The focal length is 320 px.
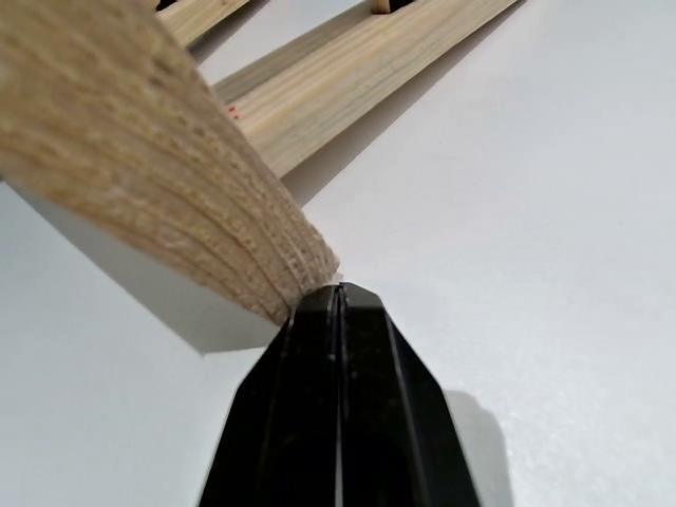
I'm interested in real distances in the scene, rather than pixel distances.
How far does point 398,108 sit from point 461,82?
0.097 feet

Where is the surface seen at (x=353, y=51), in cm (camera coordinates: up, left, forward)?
(8.3, -0.6, 12.2)

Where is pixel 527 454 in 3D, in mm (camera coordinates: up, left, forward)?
(-40, -41, 69)

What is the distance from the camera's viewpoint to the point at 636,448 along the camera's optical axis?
0.211 ft

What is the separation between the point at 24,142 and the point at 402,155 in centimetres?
11.4

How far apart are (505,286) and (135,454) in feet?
0.379

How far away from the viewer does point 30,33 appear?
4.5 centimetres

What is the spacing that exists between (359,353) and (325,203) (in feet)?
0.251

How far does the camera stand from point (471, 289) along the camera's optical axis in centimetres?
9.2

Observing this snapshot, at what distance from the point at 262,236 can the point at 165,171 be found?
0.078 ft

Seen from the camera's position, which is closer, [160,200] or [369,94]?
[160,200]

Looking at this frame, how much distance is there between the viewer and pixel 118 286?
13.5 cm

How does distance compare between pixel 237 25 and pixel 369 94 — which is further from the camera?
pixel 237 25

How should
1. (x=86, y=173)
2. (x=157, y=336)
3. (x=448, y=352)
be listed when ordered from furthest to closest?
(x=157, y=336) → (x=448, y=352) → (x=86, y=173)

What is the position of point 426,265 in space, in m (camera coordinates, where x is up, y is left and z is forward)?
(0.002, -0.028, 0.100)

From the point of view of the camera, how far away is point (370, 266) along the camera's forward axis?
0.342 feet

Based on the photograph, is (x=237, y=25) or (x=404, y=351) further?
(x=237, y=25)

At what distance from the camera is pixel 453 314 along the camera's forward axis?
3.53 inches

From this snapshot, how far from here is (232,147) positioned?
0.068 m

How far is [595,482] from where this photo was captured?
0.209 feet

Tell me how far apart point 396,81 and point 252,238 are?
0.334ft

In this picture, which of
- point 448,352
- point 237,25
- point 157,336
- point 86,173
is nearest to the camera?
point 86,173

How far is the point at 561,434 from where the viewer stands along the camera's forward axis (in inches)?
2.74
